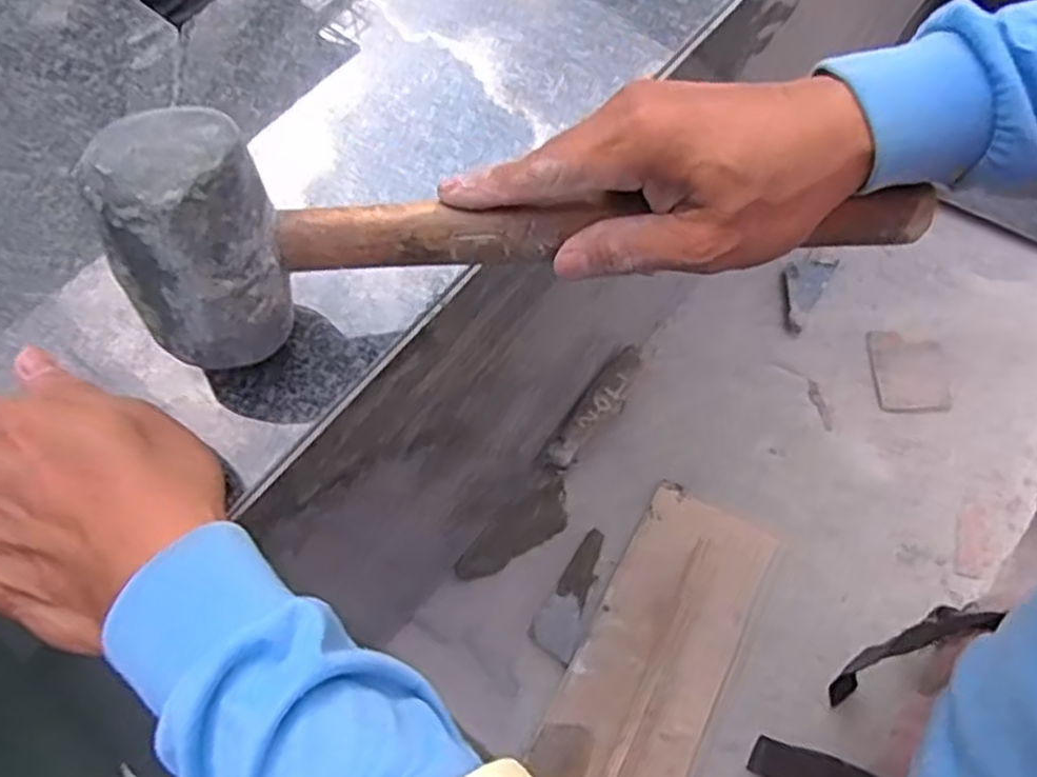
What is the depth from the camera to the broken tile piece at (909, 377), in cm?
85.0
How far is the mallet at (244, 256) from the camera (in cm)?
33.7
